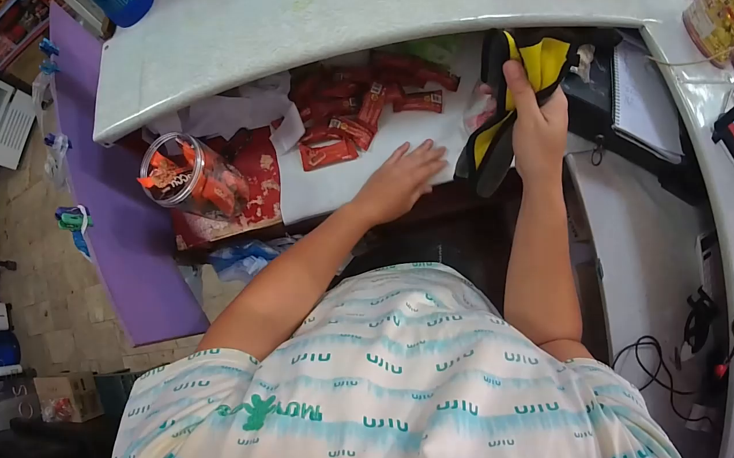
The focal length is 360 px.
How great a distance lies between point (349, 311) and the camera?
33.0 cm

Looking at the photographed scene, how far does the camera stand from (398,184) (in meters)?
0.492

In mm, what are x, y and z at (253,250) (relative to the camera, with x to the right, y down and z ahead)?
(-205, 38, 617)

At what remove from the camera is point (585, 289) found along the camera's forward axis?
0.903 metres

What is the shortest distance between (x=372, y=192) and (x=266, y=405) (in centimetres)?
34.8

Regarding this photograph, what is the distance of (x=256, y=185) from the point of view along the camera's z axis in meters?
0.567

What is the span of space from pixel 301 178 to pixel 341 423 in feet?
1.420

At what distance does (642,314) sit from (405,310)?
52.7cm

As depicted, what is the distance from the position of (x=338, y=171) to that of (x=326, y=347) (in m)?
0.365

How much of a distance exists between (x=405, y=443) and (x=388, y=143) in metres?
0.505

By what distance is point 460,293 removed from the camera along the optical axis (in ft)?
1.304

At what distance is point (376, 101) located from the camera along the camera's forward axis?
0.527m

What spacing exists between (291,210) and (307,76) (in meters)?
0.234

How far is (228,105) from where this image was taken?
0.547 metres

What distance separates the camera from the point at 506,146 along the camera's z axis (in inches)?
12.71

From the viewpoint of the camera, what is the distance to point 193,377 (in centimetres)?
23.4

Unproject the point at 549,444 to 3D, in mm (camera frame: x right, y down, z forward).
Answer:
(108, 125, 159)

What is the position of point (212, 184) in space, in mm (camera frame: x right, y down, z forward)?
(-199, -58, 425)

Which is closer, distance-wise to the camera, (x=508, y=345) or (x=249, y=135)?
(x=508, y=345)

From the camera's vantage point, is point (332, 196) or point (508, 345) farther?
point (332, 196)
